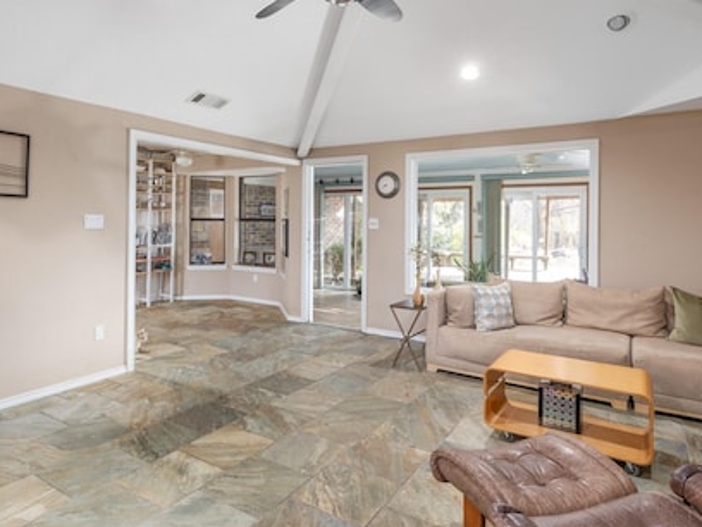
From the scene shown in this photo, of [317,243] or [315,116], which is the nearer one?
[315,116]

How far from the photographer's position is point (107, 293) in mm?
4026

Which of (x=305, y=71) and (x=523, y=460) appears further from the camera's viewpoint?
(x=305, y=71)

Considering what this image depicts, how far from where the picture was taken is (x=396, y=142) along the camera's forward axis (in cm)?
559

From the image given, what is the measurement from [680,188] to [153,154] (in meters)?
7.03

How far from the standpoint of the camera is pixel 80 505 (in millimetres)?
2289

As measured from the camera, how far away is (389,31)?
12.7 feet

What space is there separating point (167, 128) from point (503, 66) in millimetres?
3177

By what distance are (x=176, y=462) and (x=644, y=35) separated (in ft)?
14.2

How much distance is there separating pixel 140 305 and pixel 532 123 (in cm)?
618

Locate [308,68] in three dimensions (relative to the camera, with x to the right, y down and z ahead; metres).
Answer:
(-0.43, -1.94, 4.43)

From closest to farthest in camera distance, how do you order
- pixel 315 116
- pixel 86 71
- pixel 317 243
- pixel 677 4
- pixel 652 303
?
pixel 677 4 < pixel 86 71 < pixel 652 303 < pixel 315 116 < pixel 317 243

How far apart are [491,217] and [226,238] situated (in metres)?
4.79

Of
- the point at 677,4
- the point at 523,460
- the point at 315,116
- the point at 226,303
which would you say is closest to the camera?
the point at 523,460

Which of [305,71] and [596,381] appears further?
[305,71]

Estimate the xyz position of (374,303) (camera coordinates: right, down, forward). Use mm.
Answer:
(260, 477, 5863)

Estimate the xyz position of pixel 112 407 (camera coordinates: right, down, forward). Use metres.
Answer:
(-1.80, 1.06, 3.44)

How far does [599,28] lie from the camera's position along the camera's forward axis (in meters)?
3.49

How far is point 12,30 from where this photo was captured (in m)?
2.78

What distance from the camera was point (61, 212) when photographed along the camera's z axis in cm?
360

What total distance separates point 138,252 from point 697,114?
7359 mm

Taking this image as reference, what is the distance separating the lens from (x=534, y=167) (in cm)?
783

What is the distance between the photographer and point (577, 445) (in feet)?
7.45
